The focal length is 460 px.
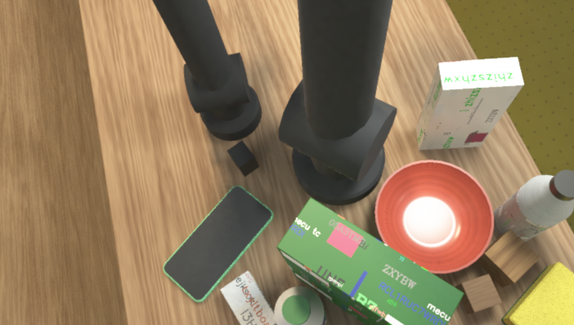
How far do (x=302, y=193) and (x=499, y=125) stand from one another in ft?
1.015

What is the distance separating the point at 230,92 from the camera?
24.24 inches

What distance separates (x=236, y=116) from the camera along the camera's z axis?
688mm

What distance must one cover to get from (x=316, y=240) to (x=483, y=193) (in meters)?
0.293

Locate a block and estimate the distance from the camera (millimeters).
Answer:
(243, 158), 662 millimeters

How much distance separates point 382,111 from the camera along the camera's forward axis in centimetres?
52.1

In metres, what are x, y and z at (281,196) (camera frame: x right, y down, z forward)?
(-0.008, 0.050, 0.677)

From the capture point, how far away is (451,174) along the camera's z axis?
0.632m

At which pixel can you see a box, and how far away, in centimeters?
(467,101), 54.4 centimeters

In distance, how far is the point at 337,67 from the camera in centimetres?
39.7

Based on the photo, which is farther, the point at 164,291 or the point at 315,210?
the point at 164,291

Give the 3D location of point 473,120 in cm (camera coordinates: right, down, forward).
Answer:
(24.0, -5.4, 59.1)

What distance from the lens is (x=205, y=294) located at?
2.065 ft

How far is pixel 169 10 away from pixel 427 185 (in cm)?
40.7

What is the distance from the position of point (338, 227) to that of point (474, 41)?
1284mm

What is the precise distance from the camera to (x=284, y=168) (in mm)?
692

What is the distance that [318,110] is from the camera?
0.477m

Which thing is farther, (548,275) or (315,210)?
(548,275)

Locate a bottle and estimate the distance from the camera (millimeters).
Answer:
(300,313), 490 millimeters

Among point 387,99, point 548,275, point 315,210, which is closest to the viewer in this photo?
point 315,210
